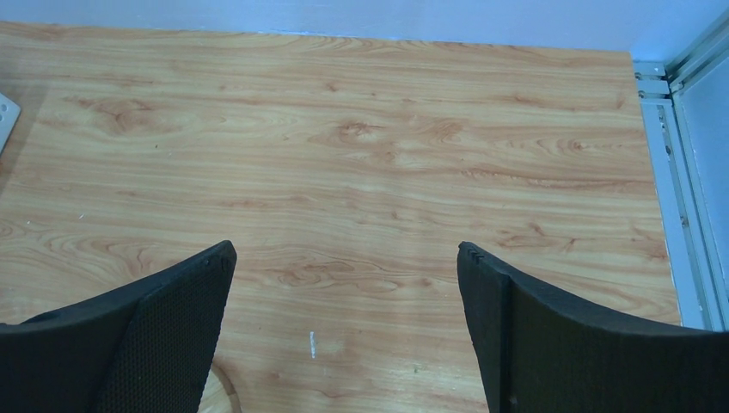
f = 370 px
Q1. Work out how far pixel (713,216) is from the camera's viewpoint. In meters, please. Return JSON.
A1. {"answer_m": 0.443}

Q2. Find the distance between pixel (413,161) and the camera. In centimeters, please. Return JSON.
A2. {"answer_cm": 45.0}

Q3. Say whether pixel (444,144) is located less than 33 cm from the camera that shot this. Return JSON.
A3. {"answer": false}

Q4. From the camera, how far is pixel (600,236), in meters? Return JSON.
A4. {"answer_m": 0.409}

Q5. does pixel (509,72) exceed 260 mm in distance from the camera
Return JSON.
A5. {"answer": true}

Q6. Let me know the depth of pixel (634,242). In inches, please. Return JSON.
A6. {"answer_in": 15.9}

